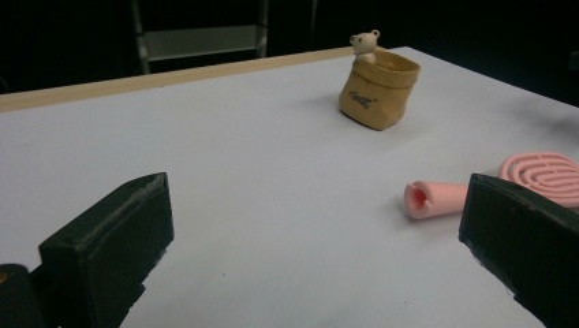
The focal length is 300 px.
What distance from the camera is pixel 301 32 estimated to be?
7.141 ft

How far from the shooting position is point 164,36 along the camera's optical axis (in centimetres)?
162.0

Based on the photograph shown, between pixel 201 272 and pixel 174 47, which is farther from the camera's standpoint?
pixel 174 47

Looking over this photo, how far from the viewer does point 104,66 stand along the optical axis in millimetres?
1350

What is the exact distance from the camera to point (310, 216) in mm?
244

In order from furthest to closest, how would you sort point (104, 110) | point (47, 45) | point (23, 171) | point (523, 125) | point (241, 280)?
point (47, 45) > point (523, 125) > point (104, 110) > point (23, 171) > point (241, 280)

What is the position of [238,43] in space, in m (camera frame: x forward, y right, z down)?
(1.963, -0.331, -0.800)

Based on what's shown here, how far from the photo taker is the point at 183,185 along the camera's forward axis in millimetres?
254

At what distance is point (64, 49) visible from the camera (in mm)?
1222

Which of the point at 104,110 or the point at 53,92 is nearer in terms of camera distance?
the point at 104,110

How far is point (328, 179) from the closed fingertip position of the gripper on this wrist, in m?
0.175

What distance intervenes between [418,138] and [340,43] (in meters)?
1.505

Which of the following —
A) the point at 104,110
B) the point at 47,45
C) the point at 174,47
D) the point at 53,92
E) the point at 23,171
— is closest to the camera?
the point at 23,171

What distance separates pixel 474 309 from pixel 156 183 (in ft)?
0.710

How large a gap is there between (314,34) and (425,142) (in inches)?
68.43

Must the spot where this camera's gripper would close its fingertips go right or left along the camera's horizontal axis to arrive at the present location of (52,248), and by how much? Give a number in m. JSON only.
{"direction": "left", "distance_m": 0.053}

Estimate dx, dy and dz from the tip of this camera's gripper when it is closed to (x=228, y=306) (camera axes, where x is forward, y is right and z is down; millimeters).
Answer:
(63, -46, 79)

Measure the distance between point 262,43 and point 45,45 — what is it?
47.78 inches

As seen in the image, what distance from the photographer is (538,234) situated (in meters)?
0.066

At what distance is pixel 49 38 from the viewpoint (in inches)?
46.36

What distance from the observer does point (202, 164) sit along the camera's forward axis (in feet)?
0.916

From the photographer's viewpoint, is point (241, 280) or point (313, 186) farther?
point (313, 186)

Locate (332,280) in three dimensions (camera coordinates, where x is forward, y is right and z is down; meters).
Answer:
(0.199, 0.030, 0.079)

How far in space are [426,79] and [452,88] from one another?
1.92 inches

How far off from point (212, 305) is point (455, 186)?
0.210 metres

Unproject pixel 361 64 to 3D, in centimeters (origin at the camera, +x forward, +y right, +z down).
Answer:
(34.9, 8.6, -11.6)

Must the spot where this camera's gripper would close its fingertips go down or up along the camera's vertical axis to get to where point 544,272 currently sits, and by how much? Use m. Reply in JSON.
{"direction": "down", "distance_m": 0.018}
